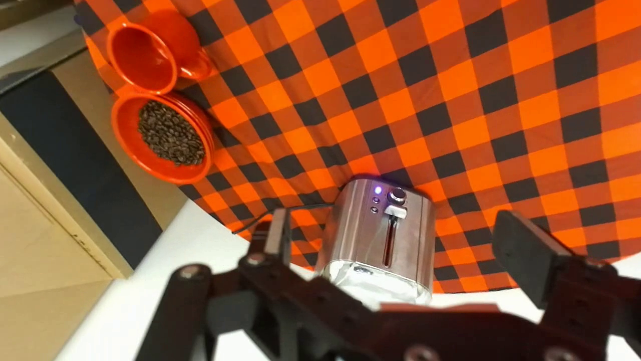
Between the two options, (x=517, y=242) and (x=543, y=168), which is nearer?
(x=517, y=242)

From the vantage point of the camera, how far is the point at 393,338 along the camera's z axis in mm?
77

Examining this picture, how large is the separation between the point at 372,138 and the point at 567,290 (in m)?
0.444

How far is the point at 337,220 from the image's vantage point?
0.530 m

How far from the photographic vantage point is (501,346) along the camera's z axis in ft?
0.280

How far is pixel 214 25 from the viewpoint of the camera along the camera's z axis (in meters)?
0.476

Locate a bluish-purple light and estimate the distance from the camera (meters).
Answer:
(377, 190), 0.539 meters

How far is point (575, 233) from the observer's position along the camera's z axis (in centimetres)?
55.3

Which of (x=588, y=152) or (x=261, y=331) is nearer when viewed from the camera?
(x=261, y=331)

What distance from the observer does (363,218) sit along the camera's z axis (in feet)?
1.661

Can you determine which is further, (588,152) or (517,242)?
(588,152)

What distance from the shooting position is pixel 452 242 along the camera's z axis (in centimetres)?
62.7

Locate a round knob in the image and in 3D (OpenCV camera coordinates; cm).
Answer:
[397, 195], at (10.7, 2.0, 52.6)

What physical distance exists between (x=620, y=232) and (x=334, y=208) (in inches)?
16.40

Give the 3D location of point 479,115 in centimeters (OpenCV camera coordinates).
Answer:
(20.1, -8.5, 46.9)

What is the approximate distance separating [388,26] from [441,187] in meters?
0.251

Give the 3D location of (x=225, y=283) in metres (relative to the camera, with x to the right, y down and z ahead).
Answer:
(-0.030, 0.031, 0.112)

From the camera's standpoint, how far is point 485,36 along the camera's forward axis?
409 millimetres

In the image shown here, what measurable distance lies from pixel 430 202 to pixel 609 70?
0.261 meters
